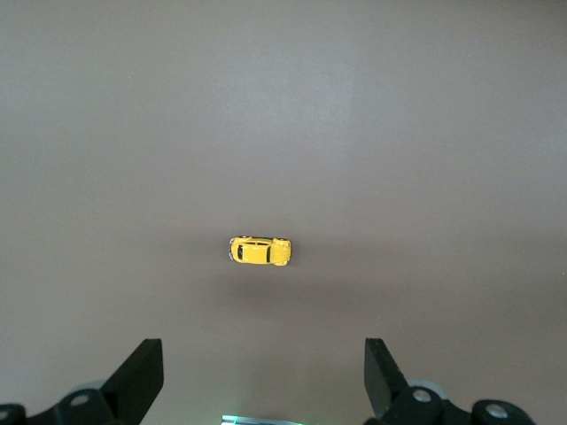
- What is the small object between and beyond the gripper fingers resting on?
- It is resting on a plain grey surface.
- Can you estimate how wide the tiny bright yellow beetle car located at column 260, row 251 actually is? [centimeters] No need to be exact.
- 5 cm
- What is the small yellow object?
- A toy car.
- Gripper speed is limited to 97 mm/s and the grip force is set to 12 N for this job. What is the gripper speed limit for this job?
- 97 mm/s
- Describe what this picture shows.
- A small yellow toy car sits on a plain grey surface, with two black gripper fingers at the bottom of the view.
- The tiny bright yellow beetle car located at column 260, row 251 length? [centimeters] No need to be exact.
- 11 cm
